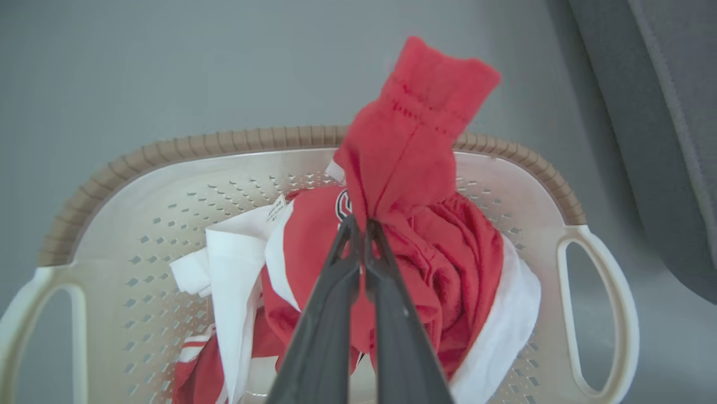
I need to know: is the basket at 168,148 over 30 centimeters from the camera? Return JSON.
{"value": false}
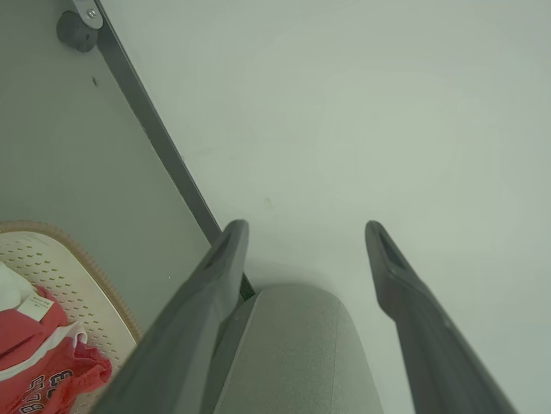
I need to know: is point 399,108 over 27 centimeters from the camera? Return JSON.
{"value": true}
